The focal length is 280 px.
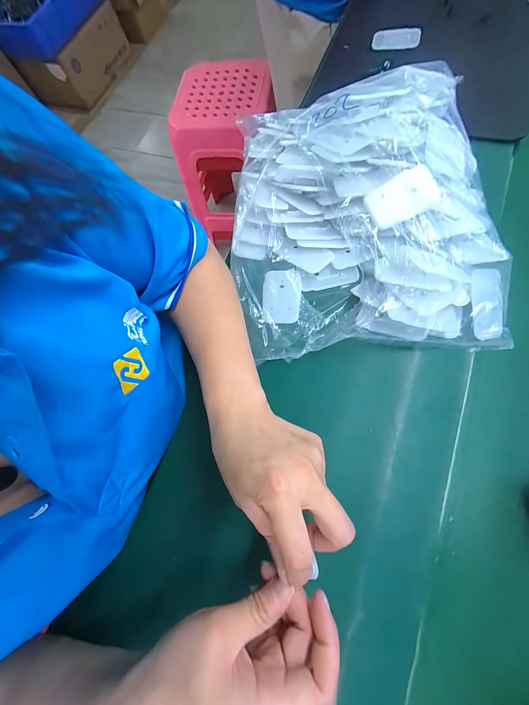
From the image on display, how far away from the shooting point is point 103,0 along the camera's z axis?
5.678 feet

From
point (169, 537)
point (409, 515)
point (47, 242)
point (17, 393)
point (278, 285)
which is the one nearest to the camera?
point (17, 393)

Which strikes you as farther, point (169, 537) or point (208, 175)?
point (208, 175)

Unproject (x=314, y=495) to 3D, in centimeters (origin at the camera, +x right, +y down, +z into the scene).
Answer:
(3.1, 9.0, 17.4)

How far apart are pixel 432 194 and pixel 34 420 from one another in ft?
1.183

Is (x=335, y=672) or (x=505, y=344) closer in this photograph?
(x=335, y=672)

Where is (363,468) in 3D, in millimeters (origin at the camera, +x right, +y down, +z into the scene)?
(96, 113, 268)

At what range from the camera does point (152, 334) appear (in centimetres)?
22.3

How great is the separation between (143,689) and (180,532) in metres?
0.119

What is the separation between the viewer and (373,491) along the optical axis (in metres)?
0.259

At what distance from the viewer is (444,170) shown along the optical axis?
28.1cm

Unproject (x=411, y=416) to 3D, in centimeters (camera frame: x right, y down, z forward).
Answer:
(14.3, 6.2, 27.0)

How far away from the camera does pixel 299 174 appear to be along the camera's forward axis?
0.308 metres

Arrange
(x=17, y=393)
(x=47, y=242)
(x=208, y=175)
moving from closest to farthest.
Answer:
(x=17, y=393)
(x=47, y=242)
(x=208, y=175)

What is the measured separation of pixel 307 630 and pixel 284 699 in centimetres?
3.4

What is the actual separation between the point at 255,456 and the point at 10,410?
0.422 ft

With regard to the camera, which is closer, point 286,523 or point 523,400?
point 286,523

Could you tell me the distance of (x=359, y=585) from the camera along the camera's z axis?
23.9 cm

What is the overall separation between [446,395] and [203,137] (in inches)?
36.30

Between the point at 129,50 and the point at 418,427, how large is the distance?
2619 millimetres

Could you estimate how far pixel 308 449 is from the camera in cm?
19.2

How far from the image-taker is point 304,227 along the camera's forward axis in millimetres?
327

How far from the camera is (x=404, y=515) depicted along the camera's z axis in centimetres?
24.4
